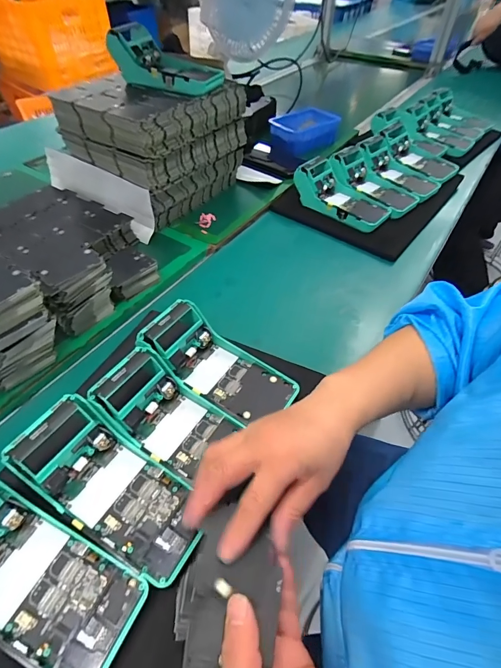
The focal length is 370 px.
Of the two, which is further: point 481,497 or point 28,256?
point 28,256

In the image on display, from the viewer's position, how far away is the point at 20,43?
5.770ft

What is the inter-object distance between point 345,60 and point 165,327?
4.746 feet

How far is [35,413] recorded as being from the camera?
1.385ft

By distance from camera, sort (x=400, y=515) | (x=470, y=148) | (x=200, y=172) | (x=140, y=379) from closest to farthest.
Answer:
1. (x=400, y=515)
2. (x=140, y=379)
3. (x=200, y=172)
4. (x=470, y=148)

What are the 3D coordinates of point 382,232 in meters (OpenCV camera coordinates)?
(0.226, -0.173, 0.636)

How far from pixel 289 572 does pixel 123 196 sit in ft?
1.79

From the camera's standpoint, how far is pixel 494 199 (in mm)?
1186

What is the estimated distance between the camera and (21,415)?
0.41m

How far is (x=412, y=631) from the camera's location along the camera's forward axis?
190 millimetres

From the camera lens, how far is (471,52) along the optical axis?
124.5 centimetres

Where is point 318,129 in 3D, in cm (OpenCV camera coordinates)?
(15.3, -45.8, 83.3)

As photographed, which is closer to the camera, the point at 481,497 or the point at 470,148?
the point at 481,497

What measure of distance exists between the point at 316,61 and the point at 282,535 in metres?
1.64

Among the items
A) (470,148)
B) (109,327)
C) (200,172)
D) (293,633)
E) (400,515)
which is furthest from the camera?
(470,148)

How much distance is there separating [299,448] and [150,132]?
451 millimetres

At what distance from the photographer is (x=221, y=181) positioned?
26.50 inches

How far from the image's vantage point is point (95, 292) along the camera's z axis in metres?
0.44

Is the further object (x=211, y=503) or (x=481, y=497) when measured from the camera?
(x=211, y=503)

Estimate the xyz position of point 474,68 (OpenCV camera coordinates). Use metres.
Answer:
(0.758, -0.901, 1.259)

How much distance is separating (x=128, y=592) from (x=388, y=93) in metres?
1.76

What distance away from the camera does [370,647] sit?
7.90 inches
